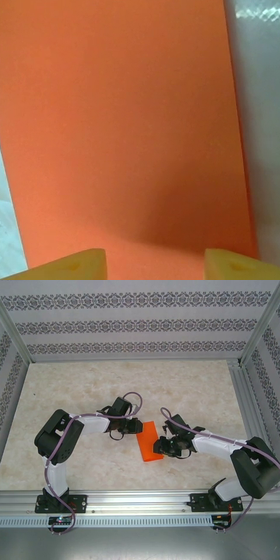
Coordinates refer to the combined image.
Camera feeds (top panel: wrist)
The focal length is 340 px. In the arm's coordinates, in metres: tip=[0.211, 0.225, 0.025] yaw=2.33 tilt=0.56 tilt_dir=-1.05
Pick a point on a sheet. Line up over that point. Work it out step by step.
Sheet: pixel (112, 99)
Going straight down, the gripper lands at: (178, 240)
Offset right in the picture ~ -0.022 m
Offset up in the picture ~ 0.042 m
Picture right, in the arm's axes = (cos(yaw), sin(yaw)) = (cos(2.33), sin(2.33)) = (-0.688, 0.725)
Picture up, in the arm's axes = (-sin(yaw), cos(yaw)) = (-0.725, -0.688)
Move = offset right * picture right + offset up * picture up = -0.022 * (-0.688, 0.725) + 0.042 * (-0.725, -0.688) = (-0.015, -0.045) m
Target = tip + move = (0.211, 0.225) + (-0.015, -0.045) = (0.196, 0.180) m
Length of the move = sqrt((-0.015)**2 + (-0.045)**2) = 0.047 m
Lined up before moving (within 0.02 m)? 0.047 >= 0.02, so no
